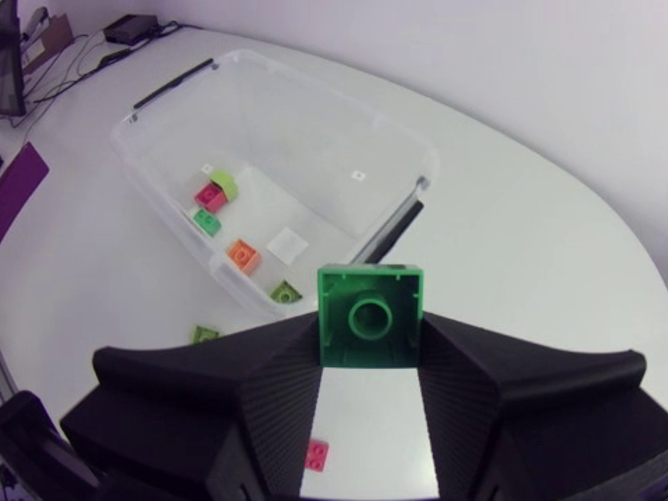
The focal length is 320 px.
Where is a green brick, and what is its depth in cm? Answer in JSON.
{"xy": [369, 292], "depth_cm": 9.4}
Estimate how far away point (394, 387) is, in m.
0.319
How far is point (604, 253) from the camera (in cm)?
46.1
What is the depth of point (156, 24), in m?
0.645
